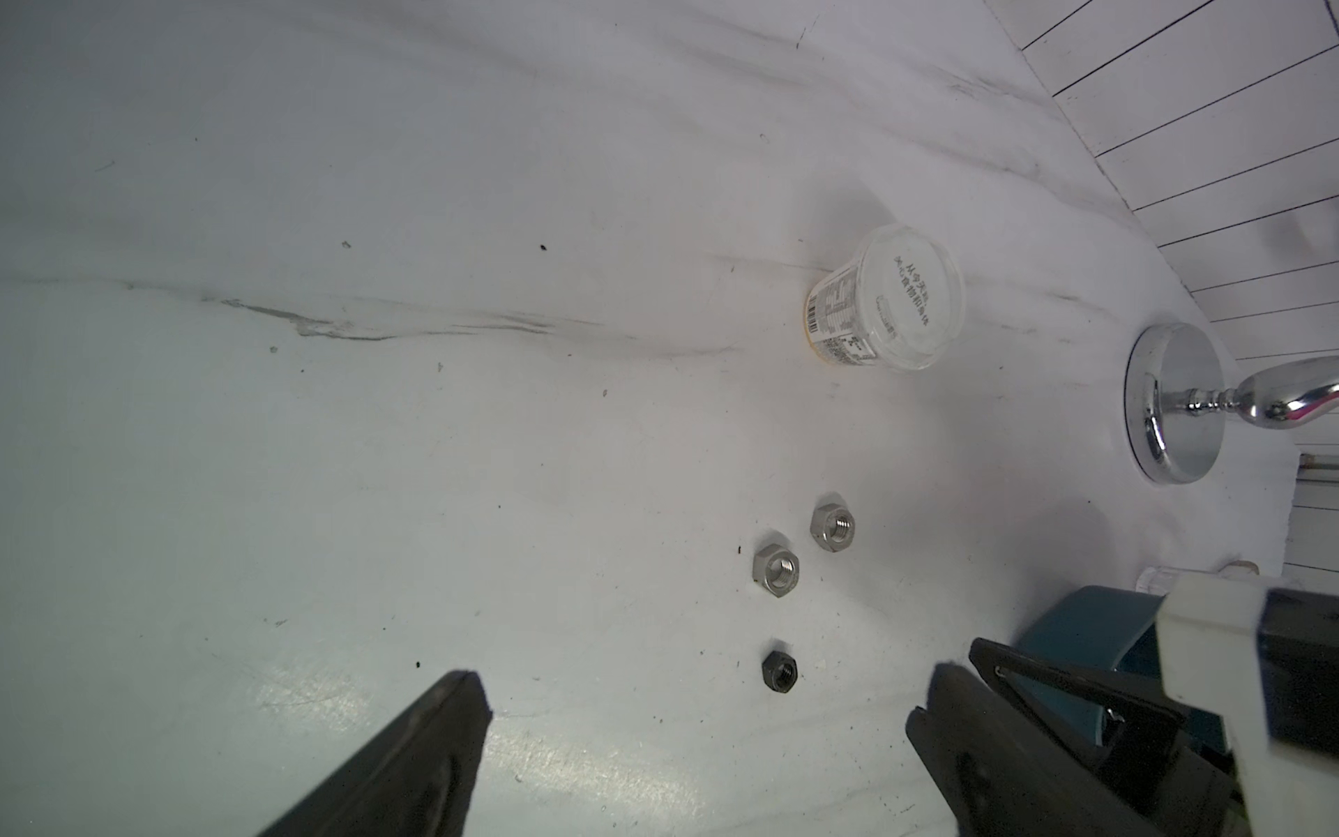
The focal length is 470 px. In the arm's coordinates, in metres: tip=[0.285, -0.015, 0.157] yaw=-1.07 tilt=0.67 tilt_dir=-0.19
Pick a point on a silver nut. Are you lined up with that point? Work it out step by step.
Silver nut: at (774, 562)
Where the gripper would land, going straight down: (555, 544)
Gap right in the picture ≈ 0.121 m
Gap up in the picture ≈ -0.019 m
Picture right, in the arm's axes = (cos(yaw), sin(yaw)) = (cos(-1.07), sin(-1.07)) = (0.480, -0.877)
Picture up, in the arm's axes = (-sin(yaw), cos(yaw)) = (0.877, 0.480)
Move = gap right × picture right + gap up × picture up = 0.121 × (0.480, -0.877) + (-0.019) × (0.877, 0.480) = (0.041, -0.115) m
Target = tip + move = (0.285, -0.015) + (0.041, -0.115) = (0.326, -0.130) m
Length of the move = √(0.041² + (-0.115)²) = 0.122 m
Lined up (within 0.02 m)? 0.122 ≥ 0.02, so no
